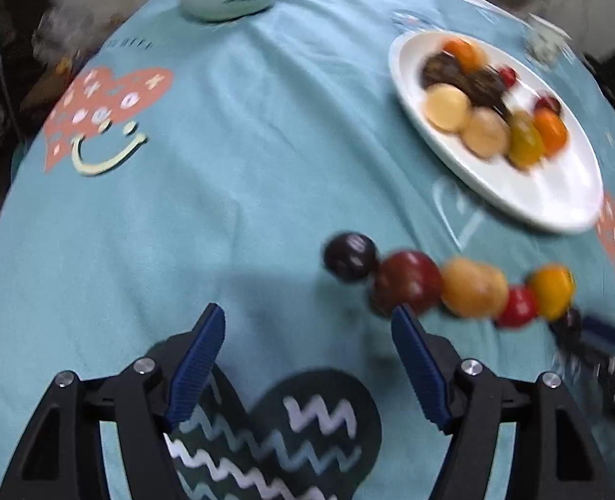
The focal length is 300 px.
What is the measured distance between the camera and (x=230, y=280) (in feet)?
0.540

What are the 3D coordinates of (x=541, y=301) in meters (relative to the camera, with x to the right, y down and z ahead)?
(0.156, 0.037, 0.151)

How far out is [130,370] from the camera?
0.230 feet

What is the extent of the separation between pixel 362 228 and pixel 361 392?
98 mm

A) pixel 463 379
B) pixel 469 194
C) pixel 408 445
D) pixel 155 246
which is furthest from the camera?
pixel 469 194

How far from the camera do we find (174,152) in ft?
0.630

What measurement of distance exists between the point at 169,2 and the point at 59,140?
27.4 centimetres

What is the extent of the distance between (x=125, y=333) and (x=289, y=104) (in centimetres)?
20.2

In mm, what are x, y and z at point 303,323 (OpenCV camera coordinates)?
(-2, 40, 160)

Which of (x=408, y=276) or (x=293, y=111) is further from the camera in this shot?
(x=293, y=111)

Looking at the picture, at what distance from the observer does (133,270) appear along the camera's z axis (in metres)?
0.161

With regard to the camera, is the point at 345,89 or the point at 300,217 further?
the point at 345,89

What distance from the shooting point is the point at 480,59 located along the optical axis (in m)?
0.229

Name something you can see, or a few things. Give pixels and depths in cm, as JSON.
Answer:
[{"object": "dark red fruit", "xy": [409, 281], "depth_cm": 14.2}]

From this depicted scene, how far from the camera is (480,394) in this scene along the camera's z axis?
64 millimetres

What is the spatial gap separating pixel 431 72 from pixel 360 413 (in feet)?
0.878

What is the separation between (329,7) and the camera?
0.285 meters

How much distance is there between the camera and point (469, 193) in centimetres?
19.3
